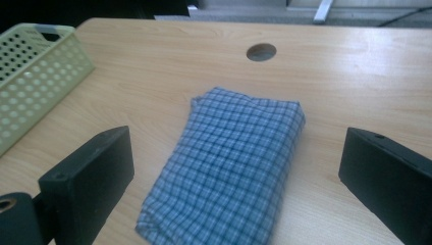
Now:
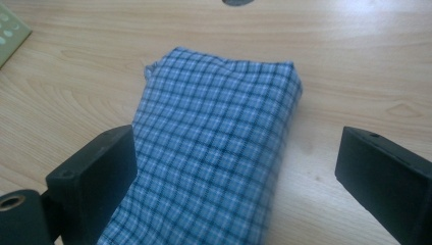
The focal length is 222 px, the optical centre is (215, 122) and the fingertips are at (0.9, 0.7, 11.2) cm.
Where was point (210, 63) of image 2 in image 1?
[241, 99]
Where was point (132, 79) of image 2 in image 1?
[177, 107]
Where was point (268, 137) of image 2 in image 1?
[282, 147]
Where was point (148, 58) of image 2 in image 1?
[189, 93]
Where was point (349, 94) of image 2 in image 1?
[339, 127]
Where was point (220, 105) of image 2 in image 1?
[249, 126]
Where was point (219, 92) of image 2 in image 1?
[248, 117]
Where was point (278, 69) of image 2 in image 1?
[289, 105]
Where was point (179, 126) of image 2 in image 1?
[219, 138]
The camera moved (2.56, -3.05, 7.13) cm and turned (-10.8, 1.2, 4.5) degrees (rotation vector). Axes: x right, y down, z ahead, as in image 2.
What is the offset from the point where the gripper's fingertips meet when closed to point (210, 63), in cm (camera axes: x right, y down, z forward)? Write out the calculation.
Match in image 1: (241, 99)
Lens distortion: small
Corrected for the turn = (241, 99) rotated by (10.8, -1.2, -4.5) degrees = (234, 54)
Shift in x = 234 - 210 = 24 px
Pixels from centre = 234 - 215 = 19 px
Depth = (focal length * move right - pixels from centre * move ahead) / shift = (222 * 2.56 - 19 * 7.13) / 24 = (568.32 - 135.47) / 24 = 432.85 / 24 = 18.0 cm
Right of the camera = (x - centre x) * depth / focal length = (210 - 215) * 18.0 / 222 = -0.4 cm
Down from the camera = (y - centre y) * depth / focal length = (63 - 122) * 18.0 / 222 = -4.8 cm
Offset = (right, down, depth) - fingertips = (-0.4, -4.8, 18.0) - (0.9, 0.7, 11.2) = (-1.3, -5.5, 6.8) cm
Is that point where the fingertips would close? no
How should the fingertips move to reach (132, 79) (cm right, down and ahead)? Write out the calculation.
Match in image 1: (177, 107)
Lens distortion: small
Corrected for the turn = (177, 107) rotated by (10.8, -1.2, -4.5) degrees = (168, 67)
Shift in x = 168 - 132 = 36 px
Pixels from centre = 168 - 215 = -47 px
Depth = (focal length * move right - pixels from centre * move ahead) / shift = (222 * 2.56 - (-47) * 7.13) / 36 = (568.32 - (-335.11)) / 36 = 903.43 / 36 = 25.1 cm
Right of the camera = (x - centre x) * depth / focal length = (132 - 215) * 25.1 / 222 = -9.4 cm
Down from the camera = (y - centre y) * depth / focal length = (79 - 122) * 25.1 / 222 = -4.9 cm
Offset = (right, down, depth) - fingertips = (-9.4, -4.9, 25.1) - (0.9, 0.7, 11.2) = (-10.3, -5.6, 13.9) cm
Is that point where the fingertips would close? no
